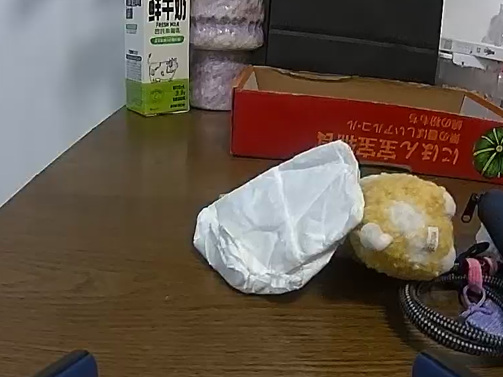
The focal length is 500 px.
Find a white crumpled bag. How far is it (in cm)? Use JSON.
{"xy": [278, 218], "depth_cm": 27.1}
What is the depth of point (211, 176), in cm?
45.3
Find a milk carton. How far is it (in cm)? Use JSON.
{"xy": [157, 36], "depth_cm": 62.7}
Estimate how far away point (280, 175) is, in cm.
29.1
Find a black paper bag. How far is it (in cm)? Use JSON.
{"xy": [358, 3], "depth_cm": 64.6}
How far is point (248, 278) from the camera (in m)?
0.268
